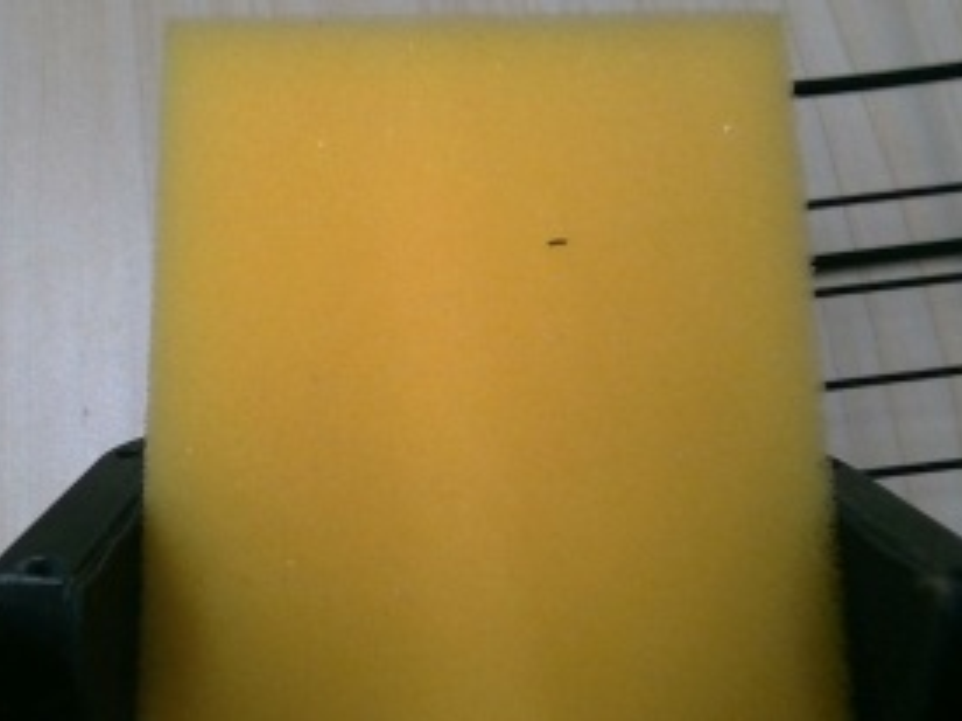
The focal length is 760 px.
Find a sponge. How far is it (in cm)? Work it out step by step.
Pixel: (487, 435)
Endpoints: (152, 427), (816, 427)
Apparent size = 816 - 152 = 664 px
Actual size ~ 6.6 cm
Distance = focal length * actual size / apparent size = 760 * 6.6 / 664 = 7.6 cm
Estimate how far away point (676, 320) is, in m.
0.074
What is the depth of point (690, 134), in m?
0.074
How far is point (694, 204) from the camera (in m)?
0.074
